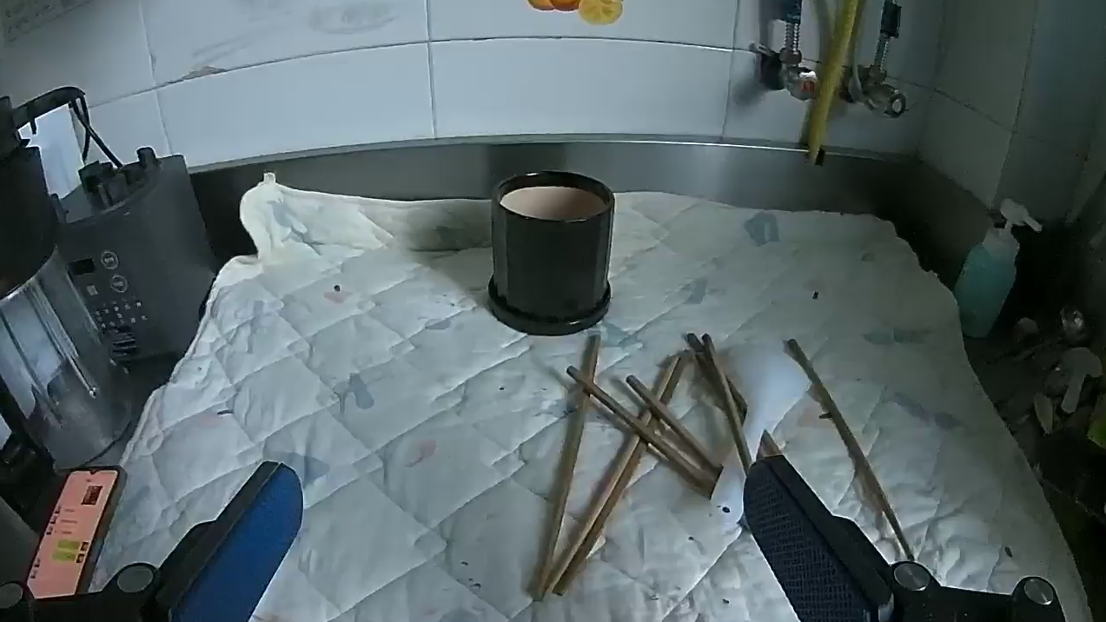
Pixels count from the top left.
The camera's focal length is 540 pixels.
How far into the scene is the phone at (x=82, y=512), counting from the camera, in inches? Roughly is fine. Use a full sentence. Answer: Relative to the camera, the phone at (x=82, y=512) sits at a depth of 11in.
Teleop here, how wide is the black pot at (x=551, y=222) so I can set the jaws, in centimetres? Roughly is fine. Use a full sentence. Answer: The black pot at (x=551, y=222) is approximately 10cm in width.
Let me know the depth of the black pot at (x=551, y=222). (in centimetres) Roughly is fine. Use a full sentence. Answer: From where the picture was taken, the black pot at (x=551, y=222) is about 41cm away.
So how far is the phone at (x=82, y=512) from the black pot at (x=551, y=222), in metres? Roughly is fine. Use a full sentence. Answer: A string stretched from the phone at (x=82, y=512) to the black pot at (x=551, y=222) would measure 0.43m.
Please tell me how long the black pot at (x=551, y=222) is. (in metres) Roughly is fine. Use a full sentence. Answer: Tip to tip, the black pot at (x=551, y=222) measures about 0.15m.
